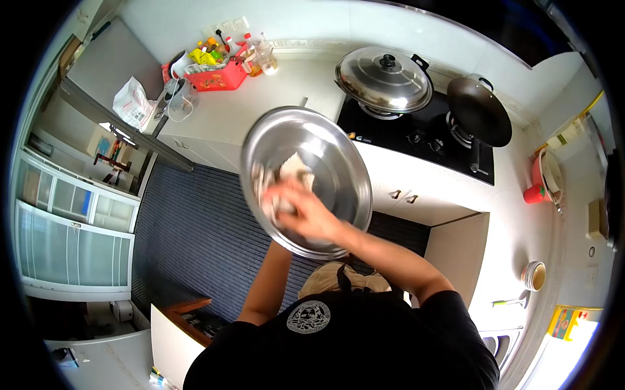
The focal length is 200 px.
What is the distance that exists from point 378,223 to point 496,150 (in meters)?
1.005

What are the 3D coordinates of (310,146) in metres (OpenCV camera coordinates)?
(-0.012, -0.112, 0.425)

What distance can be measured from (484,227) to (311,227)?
0.735 m

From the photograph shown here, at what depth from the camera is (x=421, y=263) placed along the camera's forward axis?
12.11 inches

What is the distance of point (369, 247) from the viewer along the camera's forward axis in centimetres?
32.6

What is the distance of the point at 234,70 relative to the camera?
81.5cm

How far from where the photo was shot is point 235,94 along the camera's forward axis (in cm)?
89.3

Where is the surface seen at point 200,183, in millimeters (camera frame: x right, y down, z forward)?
(-1064, -141, 1636)

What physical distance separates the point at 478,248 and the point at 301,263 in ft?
3.826

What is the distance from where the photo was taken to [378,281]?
46.4 cm

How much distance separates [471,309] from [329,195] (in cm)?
69.5

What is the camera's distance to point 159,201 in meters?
1.701

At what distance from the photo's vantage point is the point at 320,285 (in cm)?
49.7

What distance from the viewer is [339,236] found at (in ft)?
1.080

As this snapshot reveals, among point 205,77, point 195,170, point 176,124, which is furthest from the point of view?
point 195,170

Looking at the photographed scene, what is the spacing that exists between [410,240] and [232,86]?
60.12 inches

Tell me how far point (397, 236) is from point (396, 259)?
1.170m

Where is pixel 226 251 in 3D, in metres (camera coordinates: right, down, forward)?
(-0.747, 0.442, 1.522)

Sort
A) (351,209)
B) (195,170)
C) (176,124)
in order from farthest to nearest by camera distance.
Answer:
(195,170) > (176,124) > (351,209)

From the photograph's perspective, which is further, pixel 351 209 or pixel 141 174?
pixel 141 174

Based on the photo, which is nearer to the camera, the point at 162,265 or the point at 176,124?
the point at 176,124

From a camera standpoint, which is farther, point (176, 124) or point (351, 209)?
point (176, 124)

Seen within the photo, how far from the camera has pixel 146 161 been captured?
5.949 ft
